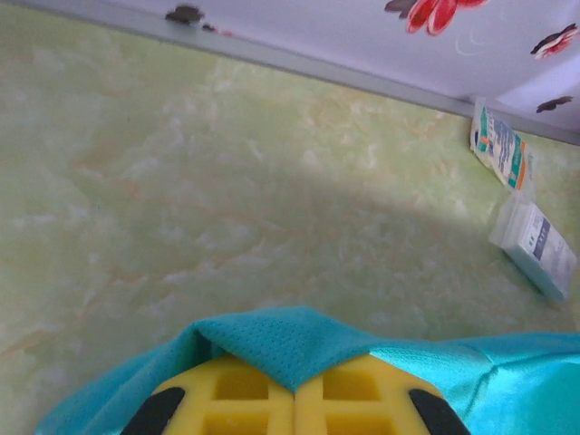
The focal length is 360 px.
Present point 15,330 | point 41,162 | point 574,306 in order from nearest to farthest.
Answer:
point 15,330 → point 41,162 → point 574,306

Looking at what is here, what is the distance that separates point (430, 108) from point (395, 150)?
0.089 meters

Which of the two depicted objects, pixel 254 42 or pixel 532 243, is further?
pixel 532 243

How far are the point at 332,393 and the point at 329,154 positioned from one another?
270mm

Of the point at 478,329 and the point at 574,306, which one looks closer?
the point at 478,329

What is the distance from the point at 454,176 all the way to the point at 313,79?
0.189m

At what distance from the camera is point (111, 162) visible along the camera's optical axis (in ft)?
0.795

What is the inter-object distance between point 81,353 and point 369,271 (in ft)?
0.728

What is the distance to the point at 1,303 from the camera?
0.199 metres

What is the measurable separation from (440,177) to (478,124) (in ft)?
0.302

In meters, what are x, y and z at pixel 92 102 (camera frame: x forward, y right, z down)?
(0.247, -0.138, -0.080)

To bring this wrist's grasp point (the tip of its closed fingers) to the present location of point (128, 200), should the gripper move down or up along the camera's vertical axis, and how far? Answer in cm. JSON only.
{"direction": "up", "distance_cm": 4.1}

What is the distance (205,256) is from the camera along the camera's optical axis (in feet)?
0.835

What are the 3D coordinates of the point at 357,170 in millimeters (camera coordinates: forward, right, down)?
(334, 63, -43)

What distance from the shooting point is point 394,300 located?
1.040 ft

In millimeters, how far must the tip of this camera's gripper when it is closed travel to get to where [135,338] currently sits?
169

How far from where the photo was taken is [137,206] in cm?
24.3

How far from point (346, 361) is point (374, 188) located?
0.915 ft

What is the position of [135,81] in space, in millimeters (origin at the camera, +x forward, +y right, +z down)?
(264, -115, -101)

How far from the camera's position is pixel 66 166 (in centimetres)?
23.0

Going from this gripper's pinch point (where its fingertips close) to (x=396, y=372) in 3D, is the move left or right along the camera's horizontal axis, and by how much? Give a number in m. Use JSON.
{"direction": "right", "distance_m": 0.020}

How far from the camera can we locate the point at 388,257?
0.325 m

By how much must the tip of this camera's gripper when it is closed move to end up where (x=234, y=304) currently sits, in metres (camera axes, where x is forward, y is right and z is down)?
(0.160, -0.041, 0.032)

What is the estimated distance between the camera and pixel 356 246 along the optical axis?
313mm

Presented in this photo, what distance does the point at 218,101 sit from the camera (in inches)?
11.38

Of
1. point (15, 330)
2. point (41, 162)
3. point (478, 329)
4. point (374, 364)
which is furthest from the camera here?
point (478, 329)
